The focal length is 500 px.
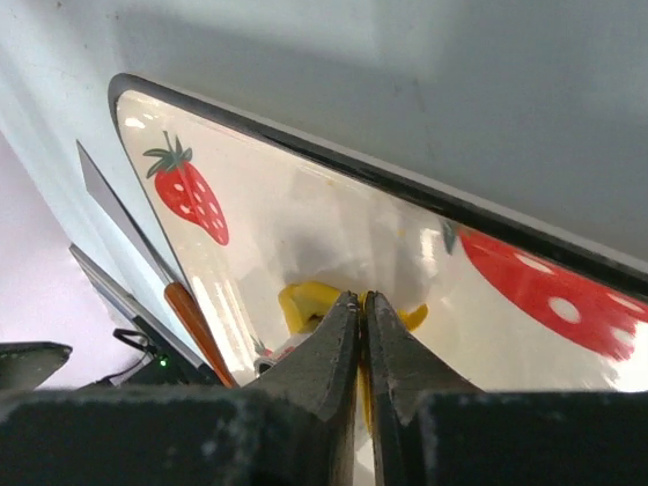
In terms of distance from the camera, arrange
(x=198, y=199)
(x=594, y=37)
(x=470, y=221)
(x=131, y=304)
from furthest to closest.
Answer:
(x=131, y=304) > (x=198, y=199) > (x=470, y=221) > (x=594, y=37)

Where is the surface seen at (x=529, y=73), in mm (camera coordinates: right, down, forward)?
(41, -34, 96)

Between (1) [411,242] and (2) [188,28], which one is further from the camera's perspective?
(2) [188,28]

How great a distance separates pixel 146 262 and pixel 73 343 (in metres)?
0.519

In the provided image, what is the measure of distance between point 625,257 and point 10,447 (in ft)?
0.338

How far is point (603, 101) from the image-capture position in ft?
0.287

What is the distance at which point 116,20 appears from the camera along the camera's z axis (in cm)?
22.4

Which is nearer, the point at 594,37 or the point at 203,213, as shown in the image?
the point at 594,37

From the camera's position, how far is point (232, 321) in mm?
338

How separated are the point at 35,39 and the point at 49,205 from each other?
434 mm

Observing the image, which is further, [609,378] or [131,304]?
[131,304]

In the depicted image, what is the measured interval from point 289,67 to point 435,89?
0.178 feet

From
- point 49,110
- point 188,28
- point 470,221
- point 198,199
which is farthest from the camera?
point 49,110

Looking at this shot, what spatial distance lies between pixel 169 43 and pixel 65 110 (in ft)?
0.696

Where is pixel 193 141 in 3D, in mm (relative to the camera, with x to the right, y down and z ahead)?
(-57, -45, 226)

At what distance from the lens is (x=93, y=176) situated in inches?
16.46

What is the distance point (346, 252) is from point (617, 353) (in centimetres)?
9.7

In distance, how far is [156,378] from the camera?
0.598 meters

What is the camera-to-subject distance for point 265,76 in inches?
6.45

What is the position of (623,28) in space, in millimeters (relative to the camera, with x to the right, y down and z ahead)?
(50, -36, 79)

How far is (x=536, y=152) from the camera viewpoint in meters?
0.104

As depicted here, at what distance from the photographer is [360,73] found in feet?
0.428

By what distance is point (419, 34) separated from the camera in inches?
4.33
